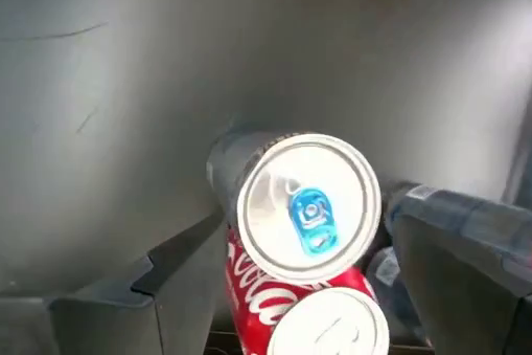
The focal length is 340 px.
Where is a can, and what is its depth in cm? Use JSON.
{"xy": [293, 180], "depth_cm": 11.3}
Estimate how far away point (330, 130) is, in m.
0.260
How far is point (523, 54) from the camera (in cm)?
30.1
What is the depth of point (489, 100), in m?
0.297
